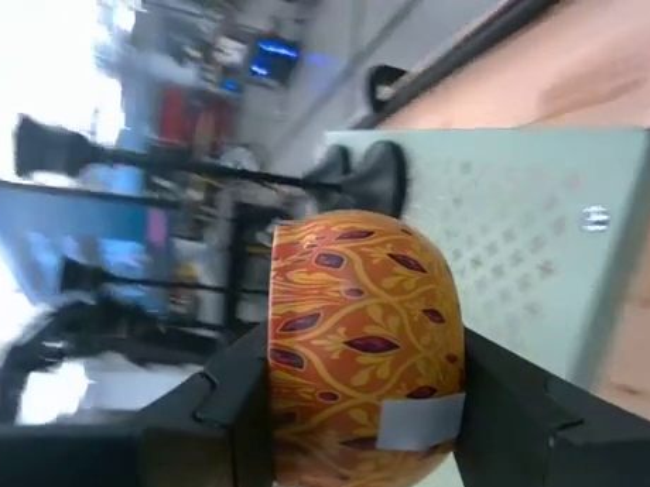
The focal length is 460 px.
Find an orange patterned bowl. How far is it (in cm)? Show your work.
Position in the image: (365, 309)
Edge pixels: (269, 355), (462, 355)
Apparent size = 462 − 269 = 193 px
Actual size ≈ 3.5 cm
Depth = focal length × actual size / apparent size = 460 × 3.5 / 193 = 8.3 cm
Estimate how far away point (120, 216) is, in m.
1.025
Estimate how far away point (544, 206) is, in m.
0.166
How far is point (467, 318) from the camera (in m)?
0.203
